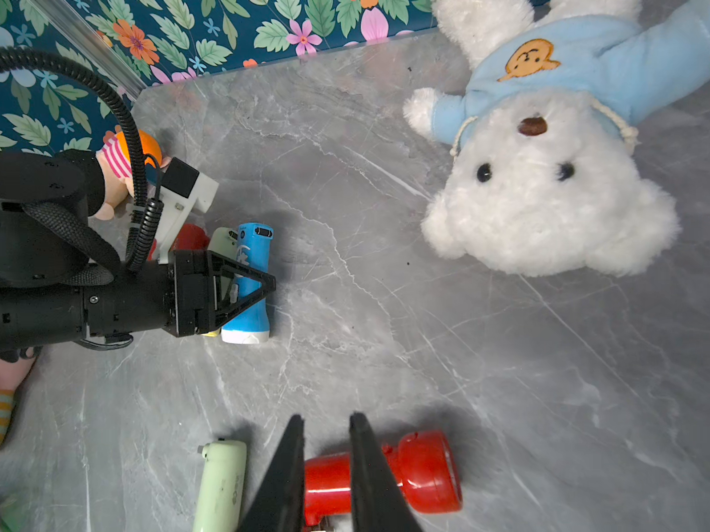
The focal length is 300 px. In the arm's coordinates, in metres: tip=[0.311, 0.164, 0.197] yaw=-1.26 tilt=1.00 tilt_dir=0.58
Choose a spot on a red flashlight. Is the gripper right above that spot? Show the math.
Red flashlight: at (421, 465)
Going straight down, the gripper lands at: (320, 430)
Error right in the image ≈ 0.012 m
Error up in the image ≈ -0.019 m
Image right, in the arm's axes = (cos(yaw), sin(yaw)) = (cos(-1.26), sin(-1.26)) = (0.306, -0.952)
Image up, in the arm's axes = (-sin(yaw), cos(yaw)) = (0.952, 0.306)
Move = error right × image right + error up × image up = 0.012 × (0.306, -0.952) + (-0.019) × (0.952, 0.306) = (-0.014, -0.017) m
Goal = tip + move = (0.311, 0.164) + (-0.014, -0.017) = (0.297, 0.147) m
Length of the move = √((-0.014)² + (-0.017)²) = 0.022 m
Lined up (within 0.02 m)? 0.022 ≥ 0.02, so no
